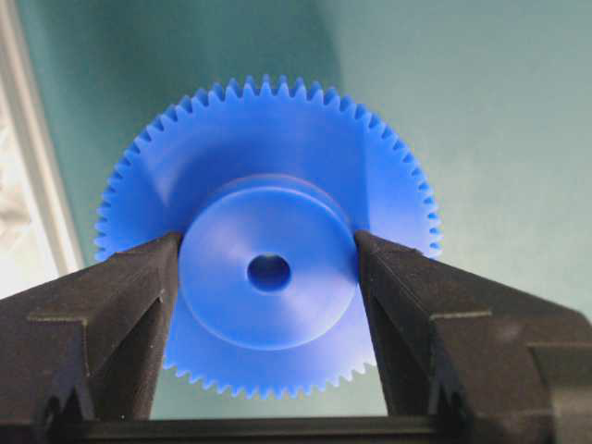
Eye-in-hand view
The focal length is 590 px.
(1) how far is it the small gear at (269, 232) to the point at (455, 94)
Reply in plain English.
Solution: The distance separating the small gear at (269, 232) and the point at (455, 94) is roughly 116 mm.
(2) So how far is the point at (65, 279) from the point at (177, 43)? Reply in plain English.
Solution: A string stretched from the point at (65, 279) to the point at (177, 43) would measure 128 mm.
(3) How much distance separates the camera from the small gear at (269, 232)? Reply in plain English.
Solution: Relative to the camera, the small gear at (269, 232) sits at a depth of 158 mm.
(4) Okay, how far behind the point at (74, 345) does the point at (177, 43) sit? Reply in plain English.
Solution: The depth gap between the point at (74, 345) and the farther point at (177, 43) is 127 mm.
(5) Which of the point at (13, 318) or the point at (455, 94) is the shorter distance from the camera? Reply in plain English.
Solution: Checking the point at (13, 318) against the point at (455, 94), the one with less depth is the point at (13, 318).
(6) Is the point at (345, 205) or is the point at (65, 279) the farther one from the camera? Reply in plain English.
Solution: In terms of distance to the camera, between the point at (345, 205) and the point at (65, 279) the larger belongs to the point at (345, 205).
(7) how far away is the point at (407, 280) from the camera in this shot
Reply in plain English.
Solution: Along the camera's viewing axis, the point at (407, 280) is 120 mm out.
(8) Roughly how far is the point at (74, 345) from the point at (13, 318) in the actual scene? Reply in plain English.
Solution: The segment joining the point at (74, 345) and the point at (13, 318) has a length of 12 mm.
